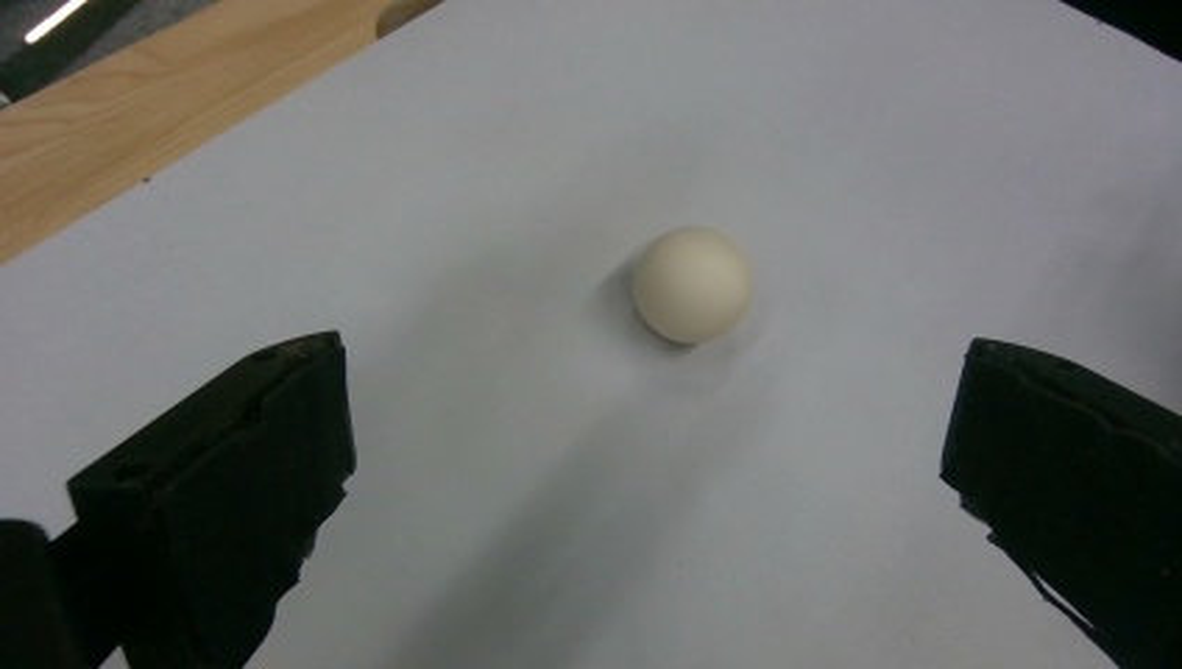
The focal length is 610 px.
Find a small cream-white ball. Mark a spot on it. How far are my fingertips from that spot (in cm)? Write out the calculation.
Where the fingertips would meet: at (642, 375), depth ≈ 11.4 cm
Small cream-white ball: at (692, 274), depth ≈ 19.3 cm
Ahead = object depth − fingertip depth = 19.3 − 11.4 = 7.9 cm
Right of the fingertips ≈ 2.3 cm
Down from the fingertips ≈ -2.7 cm
Straight-line distance = √(ahead² + right² + down²) = √(7.9² + 2.3² + (-2.7)²) = 8.7 cm
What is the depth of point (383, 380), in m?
0.21
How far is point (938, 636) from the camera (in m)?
0.19
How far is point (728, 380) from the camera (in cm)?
21.8
